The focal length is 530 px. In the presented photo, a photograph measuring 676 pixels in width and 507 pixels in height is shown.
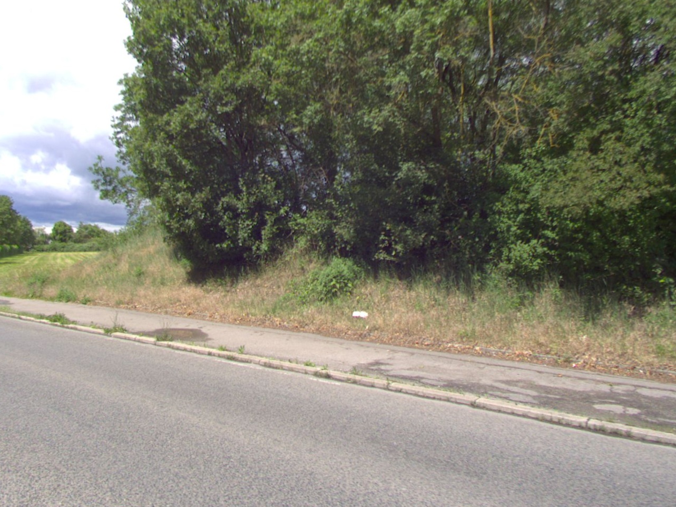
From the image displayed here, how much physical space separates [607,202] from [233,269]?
27.9 feet

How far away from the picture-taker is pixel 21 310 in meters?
13.4

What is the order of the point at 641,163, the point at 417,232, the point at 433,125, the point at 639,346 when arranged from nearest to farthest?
the point at 639,346, the point at 641,163, the point at 417,232, the point at 433,125

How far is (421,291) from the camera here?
1019 centimetres

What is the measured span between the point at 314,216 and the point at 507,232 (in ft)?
17.3

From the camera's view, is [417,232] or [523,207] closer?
[523,207]

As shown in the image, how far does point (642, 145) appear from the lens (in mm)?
7408

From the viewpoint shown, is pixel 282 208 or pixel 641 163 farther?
pixel 282 208

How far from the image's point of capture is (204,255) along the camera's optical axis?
13.2m

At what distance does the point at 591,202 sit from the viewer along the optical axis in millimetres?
7258

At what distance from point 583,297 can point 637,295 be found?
0.72m

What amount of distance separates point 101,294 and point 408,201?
8.94m

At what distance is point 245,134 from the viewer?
594 inches

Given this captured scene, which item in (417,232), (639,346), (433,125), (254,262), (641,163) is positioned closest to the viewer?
(639,346)

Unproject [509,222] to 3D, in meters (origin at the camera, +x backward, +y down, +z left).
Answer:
(-9.50, -0.52, -2.92)

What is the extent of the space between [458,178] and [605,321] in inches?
157

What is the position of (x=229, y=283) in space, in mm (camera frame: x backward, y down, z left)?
(-12884, 725, 2709)

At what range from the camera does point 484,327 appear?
27.8 feet

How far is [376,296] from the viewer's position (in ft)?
34.3

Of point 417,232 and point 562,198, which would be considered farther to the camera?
point 417,232

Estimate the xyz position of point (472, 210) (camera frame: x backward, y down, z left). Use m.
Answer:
(-11.06, -0.87, -2.69)

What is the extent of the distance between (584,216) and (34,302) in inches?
585

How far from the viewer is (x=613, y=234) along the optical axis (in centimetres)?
834
